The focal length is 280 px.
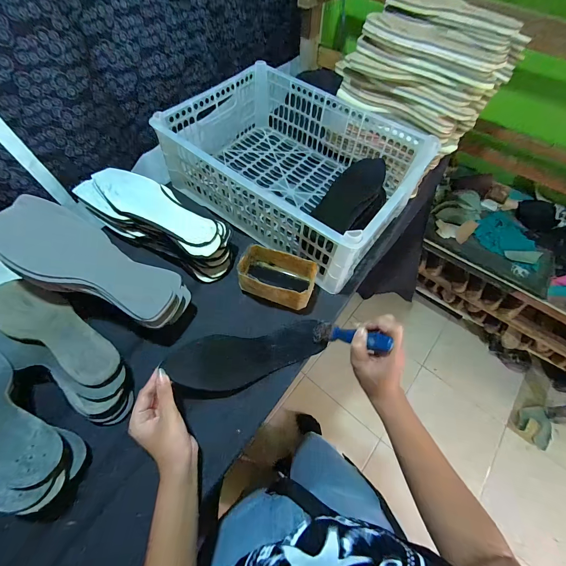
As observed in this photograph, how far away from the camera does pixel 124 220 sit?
48.2cm

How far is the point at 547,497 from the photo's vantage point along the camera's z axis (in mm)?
1073

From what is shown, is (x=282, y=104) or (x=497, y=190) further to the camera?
(x=497, y=190)

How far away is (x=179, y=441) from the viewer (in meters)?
0.32

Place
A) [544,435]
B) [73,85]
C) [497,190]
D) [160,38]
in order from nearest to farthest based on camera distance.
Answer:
[73,85] → [160,38] → [497,190] → [544,435]

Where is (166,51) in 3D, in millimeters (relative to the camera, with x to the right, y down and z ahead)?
(-265, -530, 633)

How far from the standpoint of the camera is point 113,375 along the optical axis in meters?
0.37

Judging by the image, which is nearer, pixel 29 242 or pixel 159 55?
pixel 29 242

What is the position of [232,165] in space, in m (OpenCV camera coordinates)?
(-0.117, -0.274, 0.645)

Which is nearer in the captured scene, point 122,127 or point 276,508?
point 276,508

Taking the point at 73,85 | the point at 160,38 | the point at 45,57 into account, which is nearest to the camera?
the point at 45,57

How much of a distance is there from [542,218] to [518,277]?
12.76 inches

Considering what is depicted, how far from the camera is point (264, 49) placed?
2.822ft

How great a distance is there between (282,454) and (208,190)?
105.4 centimetres

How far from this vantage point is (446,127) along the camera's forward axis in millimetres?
514

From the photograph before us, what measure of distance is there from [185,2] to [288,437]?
1.40m

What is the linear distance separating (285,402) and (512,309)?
962mm

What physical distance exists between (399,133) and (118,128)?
606mm

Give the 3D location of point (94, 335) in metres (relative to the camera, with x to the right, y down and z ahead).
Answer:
(-0.261, 0.072, 0.383)

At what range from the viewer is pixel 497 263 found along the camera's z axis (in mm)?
877

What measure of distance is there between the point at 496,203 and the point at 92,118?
3.906 feet

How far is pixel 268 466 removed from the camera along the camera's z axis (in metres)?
1.09

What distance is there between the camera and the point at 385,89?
0.53 m
